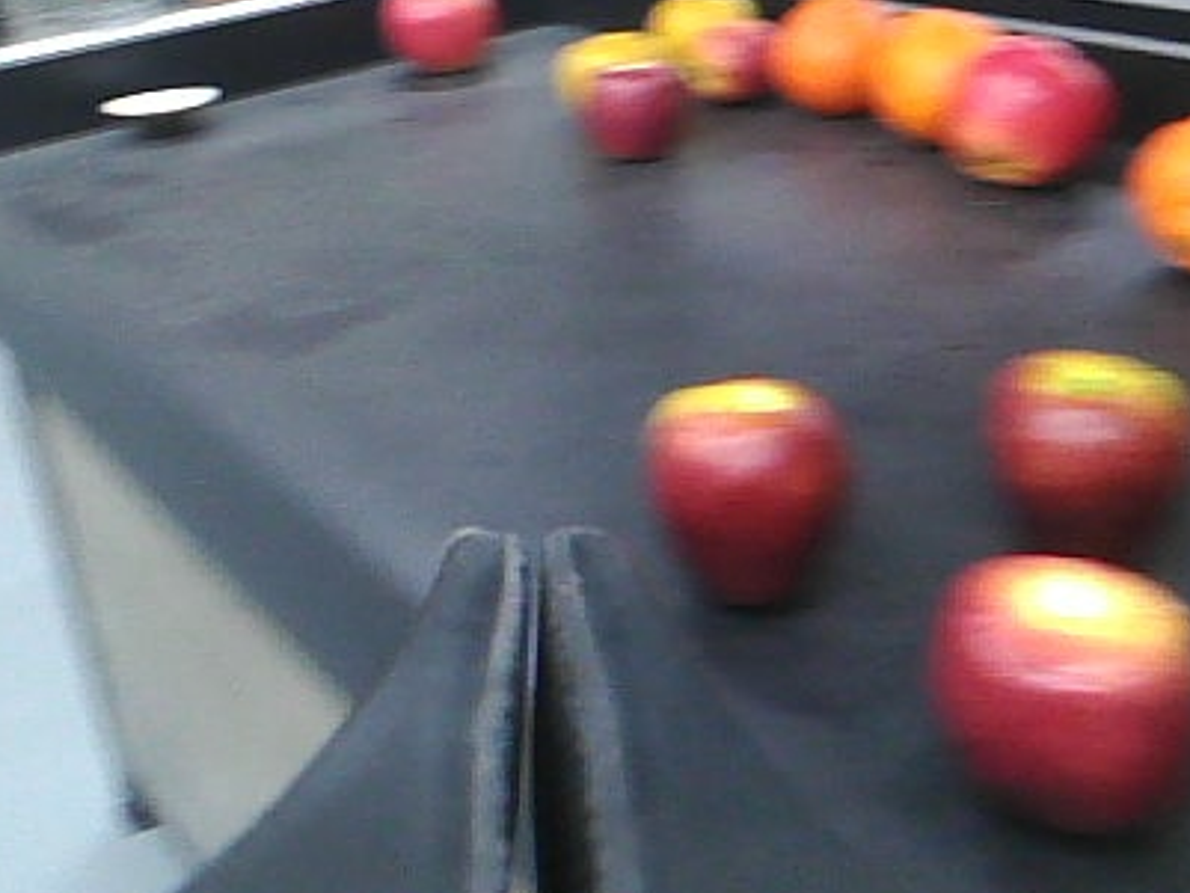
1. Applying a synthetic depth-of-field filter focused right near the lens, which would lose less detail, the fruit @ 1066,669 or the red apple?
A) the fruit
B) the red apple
A
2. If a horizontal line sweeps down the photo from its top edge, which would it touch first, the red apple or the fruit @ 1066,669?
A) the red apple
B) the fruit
A
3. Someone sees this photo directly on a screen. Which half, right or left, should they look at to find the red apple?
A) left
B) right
B
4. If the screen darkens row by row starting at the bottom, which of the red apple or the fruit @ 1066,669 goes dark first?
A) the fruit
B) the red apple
A
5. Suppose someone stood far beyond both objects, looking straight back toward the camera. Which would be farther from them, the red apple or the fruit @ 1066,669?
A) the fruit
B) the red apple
A
